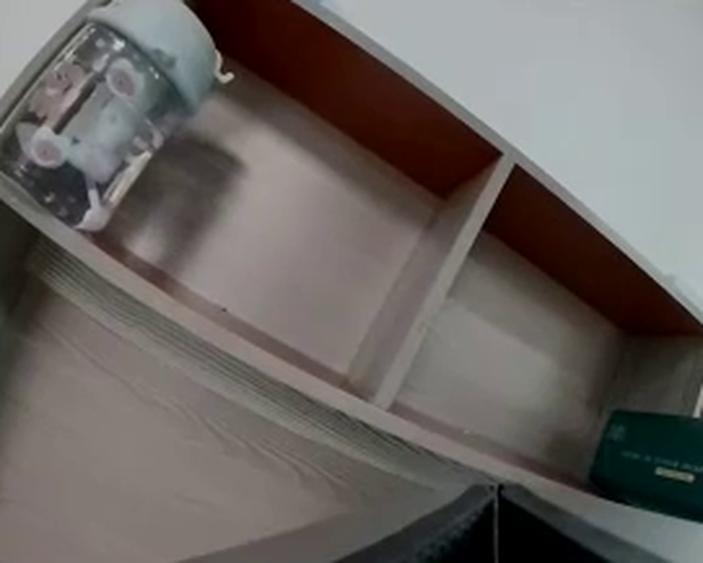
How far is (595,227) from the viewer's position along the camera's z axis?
0.28m

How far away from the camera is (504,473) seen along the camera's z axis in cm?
24.5

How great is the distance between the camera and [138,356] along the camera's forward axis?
340 millimetres

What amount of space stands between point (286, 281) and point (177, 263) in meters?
0.10

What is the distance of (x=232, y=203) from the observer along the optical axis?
375mm

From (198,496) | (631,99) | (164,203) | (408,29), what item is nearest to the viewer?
(198,496)

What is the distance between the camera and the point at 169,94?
249mm

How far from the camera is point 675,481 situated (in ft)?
0.65

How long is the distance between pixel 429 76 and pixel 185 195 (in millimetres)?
282

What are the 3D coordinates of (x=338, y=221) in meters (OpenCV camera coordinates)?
(-0.013, -0.057, 0.386)

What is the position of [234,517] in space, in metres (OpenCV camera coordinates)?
(-0.117, 0.207, 0.336)

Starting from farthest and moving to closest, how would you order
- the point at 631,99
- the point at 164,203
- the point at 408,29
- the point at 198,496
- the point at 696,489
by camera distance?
the point at 631,99 > the point at 408,29 > the point at 164,203 > the point at 198,496 > the point at 696,489

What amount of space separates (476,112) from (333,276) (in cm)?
24.9

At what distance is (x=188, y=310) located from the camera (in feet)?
0.76

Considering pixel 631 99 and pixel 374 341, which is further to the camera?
pixel 631 99

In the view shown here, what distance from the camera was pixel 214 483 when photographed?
13.30 inches

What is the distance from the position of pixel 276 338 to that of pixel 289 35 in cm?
25.3

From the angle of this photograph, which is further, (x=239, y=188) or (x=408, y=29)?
(x=408, y=29)

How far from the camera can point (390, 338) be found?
286 mm

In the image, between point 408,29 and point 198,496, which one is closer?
point 198,496

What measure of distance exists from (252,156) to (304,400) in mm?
228

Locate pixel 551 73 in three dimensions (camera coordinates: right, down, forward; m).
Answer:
(0.248, -0.289, 0.446)

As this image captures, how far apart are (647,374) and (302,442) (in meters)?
0.39
